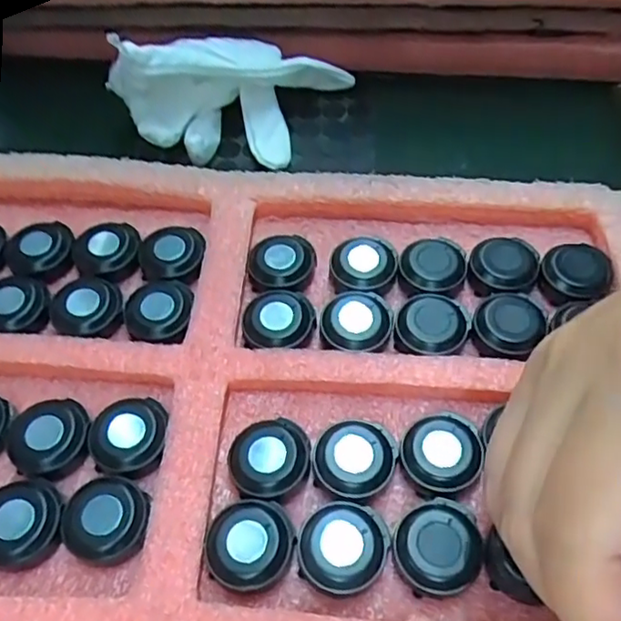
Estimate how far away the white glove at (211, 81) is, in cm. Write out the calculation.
Opposite edges: (110, 68), (355, 84)
Physical size ≈ 13.2 cm
Size in pixels = √((355 − 110)² + (84 − 68)²) = 246 px
Focal length ≈ 630 px
Depth = focal length × physical size ÷ size in pixels = 630 × 13.2 ÷ 246 = 33.8 cm
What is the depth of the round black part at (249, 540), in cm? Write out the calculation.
Opposite edges: (248, 499), (248, 593)
Physical size ≈ 3.2 cm
Size in pixels = 593 − 499 = 94 px
Depth = focal length × physical size ÷ size in pixels = 630 × 3.2 ÷ 94 = 21.4 cm
